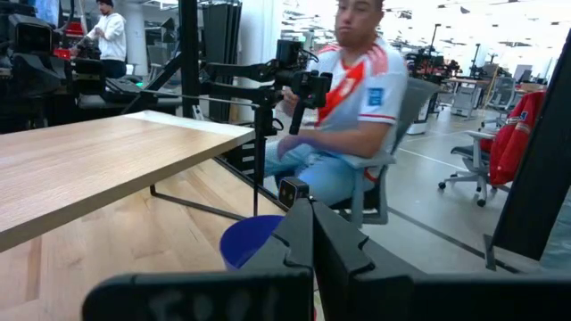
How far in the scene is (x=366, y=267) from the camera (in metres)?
0.060

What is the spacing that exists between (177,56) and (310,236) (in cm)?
76.1

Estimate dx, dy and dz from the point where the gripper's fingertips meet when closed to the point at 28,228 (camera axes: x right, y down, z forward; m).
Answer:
(-0.172, 0.021, 0.068)

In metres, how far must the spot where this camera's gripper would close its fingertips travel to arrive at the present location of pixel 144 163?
0.214

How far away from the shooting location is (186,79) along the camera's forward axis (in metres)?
0.720

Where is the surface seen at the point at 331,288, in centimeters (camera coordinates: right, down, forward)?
(1.1, 3.2, 7.4)

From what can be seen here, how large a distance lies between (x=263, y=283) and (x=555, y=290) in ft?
0.123

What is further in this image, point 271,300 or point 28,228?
point 28,228

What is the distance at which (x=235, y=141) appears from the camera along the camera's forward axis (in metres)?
0.362

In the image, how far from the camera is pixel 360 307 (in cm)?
5.6

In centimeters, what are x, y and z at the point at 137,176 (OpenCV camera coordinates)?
(-12.4, 1.1, 23.8)

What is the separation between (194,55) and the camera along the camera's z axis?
708mm

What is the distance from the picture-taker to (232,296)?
3.6 centimetres

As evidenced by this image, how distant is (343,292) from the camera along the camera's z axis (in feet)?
0.216

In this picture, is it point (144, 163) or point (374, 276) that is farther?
point (144, 163)

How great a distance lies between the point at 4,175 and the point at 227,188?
1.216 feet

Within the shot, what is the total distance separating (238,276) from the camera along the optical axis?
1.42 inches

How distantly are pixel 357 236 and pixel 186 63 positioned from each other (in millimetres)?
739

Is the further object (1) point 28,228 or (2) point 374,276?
(1) point 28,228

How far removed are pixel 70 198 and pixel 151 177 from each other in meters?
0.060

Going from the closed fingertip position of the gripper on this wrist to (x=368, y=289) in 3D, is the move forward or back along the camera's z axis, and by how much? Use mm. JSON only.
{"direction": "back", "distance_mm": 57}

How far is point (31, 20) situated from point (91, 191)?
1.239 ft

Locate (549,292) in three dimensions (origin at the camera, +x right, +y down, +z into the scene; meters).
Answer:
(0.034, 0.016, 0.037)

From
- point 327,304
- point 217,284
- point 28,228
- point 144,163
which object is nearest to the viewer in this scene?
point 217,284

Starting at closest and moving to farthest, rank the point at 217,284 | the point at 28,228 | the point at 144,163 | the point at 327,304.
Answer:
1. the point at 217,284
2. the point at 327,304
3. the point at 28,228
4. the point at 144,163

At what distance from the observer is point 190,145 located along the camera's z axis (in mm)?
324
